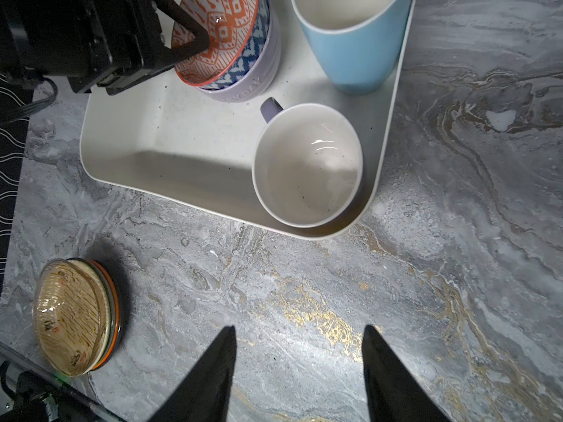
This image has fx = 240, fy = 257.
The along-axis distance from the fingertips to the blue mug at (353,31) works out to 0.12m.
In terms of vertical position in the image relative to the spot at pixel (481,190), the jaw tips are further down.
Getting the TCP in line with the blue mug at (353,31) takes 0.04m right and 0.11m up.
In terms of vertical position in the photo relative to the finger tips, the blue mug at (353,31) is further up.
